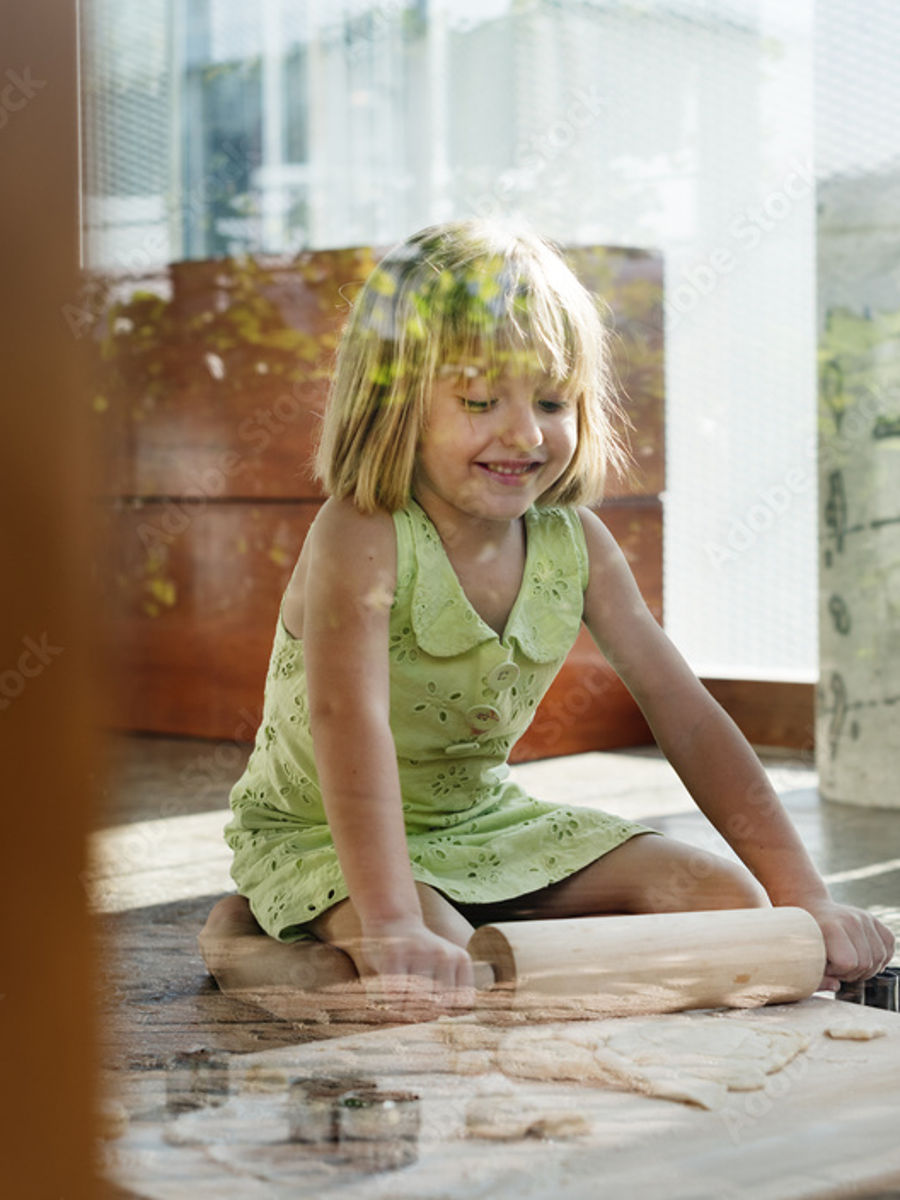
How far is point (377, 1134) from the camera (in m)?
0.775
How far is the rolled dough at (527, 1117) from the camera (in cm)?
78.1
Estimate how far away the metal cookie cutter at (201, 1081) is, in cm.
80.4
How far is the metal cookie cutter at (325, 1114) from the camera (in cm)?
80.8
